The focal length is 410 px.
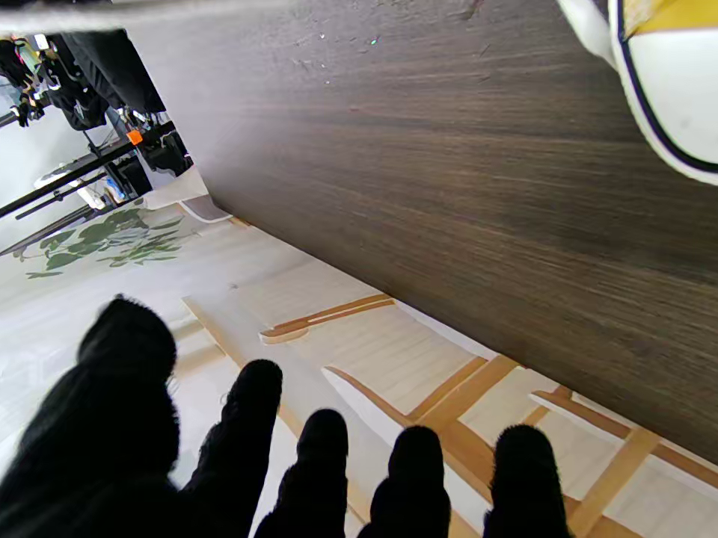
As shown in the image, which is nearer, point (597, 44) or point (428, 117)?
point (597, 44)

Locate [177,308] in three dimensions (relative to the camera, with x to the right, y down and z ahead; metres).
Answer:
(-0.193, 0.042, 0.412)

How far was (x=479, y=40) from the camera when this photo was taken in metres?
0.22

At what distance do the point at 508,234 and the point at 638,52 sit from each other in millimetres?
136

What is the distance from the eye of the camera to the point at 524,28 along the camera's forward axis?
20.7 cm

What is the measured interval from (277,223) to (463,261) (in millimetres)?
291

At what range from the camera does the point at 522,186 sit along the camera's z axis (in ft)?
0.81

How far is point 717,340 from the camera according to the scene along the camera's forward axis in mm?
204

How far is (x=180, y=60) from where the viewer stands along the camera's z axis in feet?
1.60

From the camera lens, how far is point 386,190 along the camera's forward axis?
333 millimetres

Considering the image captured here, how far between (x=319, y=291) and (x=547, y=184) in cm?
23.3

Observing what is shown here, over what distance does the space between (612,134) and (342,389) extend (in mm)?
209

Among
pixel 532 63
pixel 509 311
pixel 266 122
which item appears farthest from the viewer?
pixel 266 122

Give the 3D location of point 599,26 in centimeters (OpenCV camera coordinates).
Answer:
(9.0, -9.2, 17.4)

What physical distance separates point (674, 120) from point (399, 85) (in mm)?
169

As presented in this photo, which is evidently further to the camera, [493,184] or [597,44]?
[493,184]

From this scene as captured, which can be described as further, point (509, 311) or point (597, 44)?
point (509, 311)

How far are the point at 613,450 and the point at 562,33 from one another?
213mm

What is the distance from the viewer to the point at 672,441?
247 mm

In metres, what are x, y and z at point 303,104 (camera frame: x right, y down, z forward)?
(-0.050, -0.143, 0.359)

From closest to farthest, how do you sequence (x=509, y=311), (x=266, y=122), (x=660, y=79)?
(x=660, y=79) → (x=509, y=311) → (x=266, y=122)

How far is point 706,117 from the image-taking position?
0.13m

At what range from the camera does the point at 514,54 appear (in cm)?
21.6
